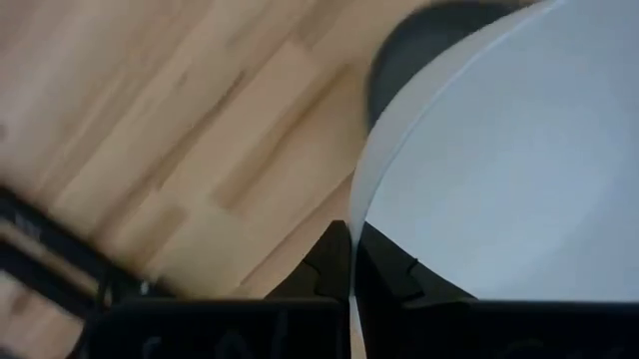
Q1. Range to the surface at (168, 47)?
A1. 11.7 in.

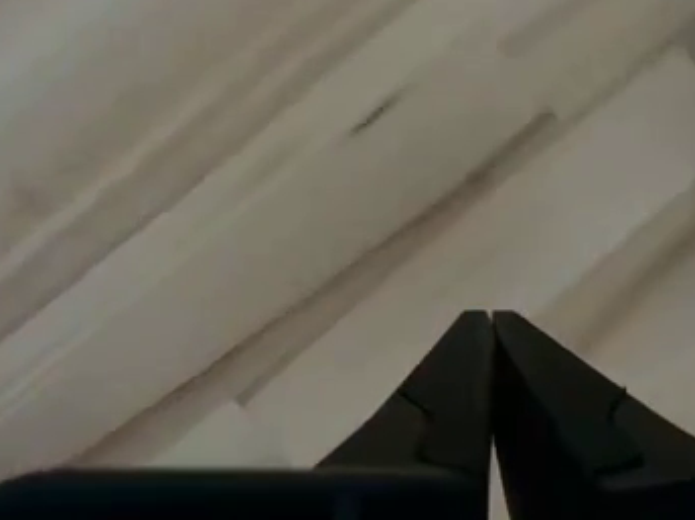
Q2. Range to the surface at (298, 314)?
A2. 9.4 in.

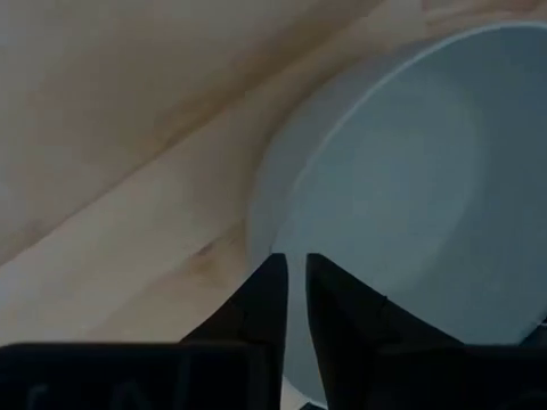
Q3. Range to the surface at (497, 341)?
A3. 7.2 in.

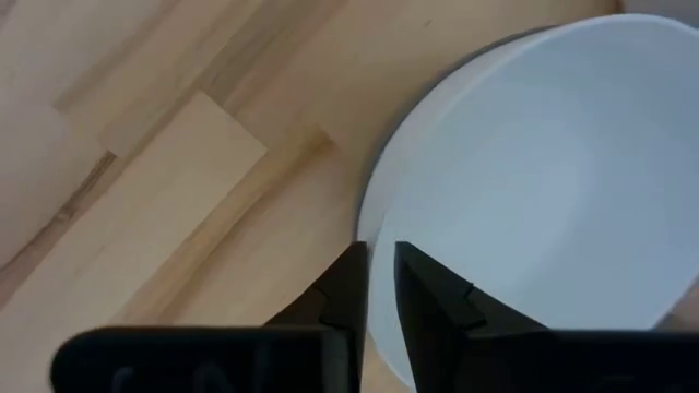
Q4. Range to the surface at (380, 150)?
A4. 7.3 in.

